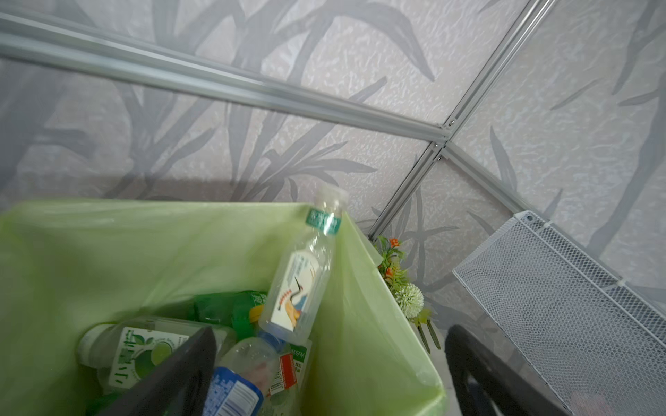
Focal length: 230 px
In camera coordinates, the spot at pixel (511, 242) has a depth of 52.9 cm.
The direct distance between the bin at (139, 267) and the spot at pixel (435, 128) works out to 60.7 cm.
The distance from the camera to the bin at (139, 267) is 22.2 cm.
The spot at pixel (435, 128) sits 57.2 cm from the camera.
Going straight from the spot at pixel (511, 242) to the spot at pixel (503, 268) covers 6.1 cm.
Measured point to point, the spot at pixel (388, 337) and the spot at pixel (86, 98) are 40.6 cm apart.
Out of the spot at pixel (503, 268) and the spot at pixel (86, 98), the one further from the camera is the spot at pixel (503, 268).
